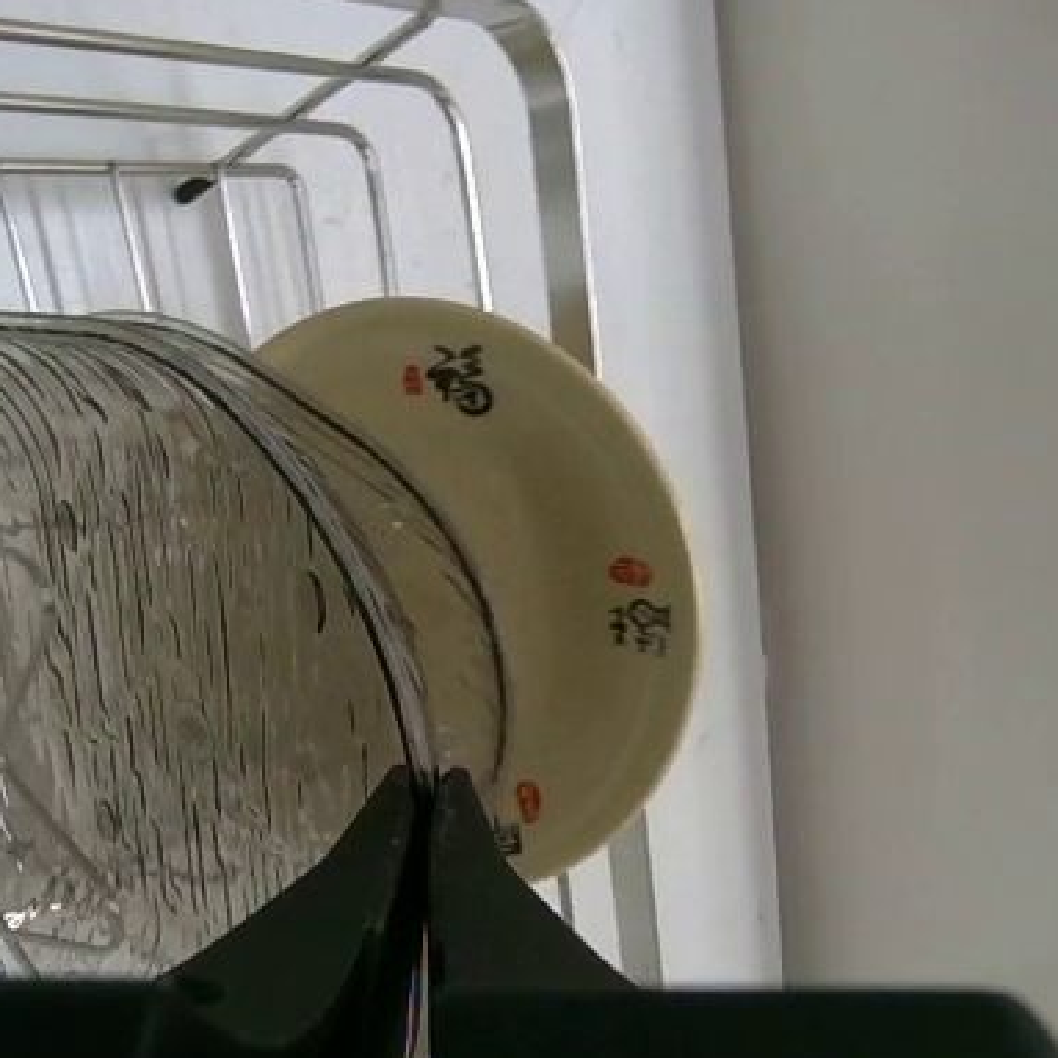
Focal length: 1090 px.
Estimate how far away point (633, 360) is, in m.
0.47
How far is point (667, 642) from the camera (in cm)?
25.3
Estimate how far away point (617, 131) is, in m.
0.45
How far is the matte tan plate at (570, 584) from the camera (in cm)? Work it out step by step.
Actual size ≈ 13.0 cm
Opposite edges: (405, 300), (653, 791)
Apparent size = √((653 - 405)² + (791 - 300)²) = 550 px
Depth = focal length · actual size / apparent size = 1090 · 13.0 / 550 = 25.8 cm
